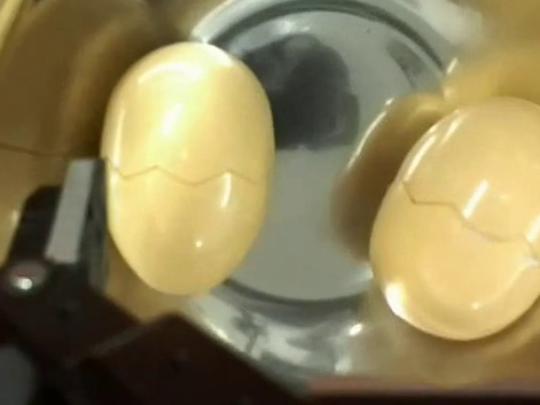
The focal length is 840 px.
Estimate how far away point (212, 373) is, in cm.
9.0
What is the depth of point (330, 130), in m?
0.24
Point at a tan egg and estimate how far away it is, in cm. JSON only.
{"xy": [187, 127], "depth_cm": 20.2}
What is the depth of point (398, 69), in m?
0.24
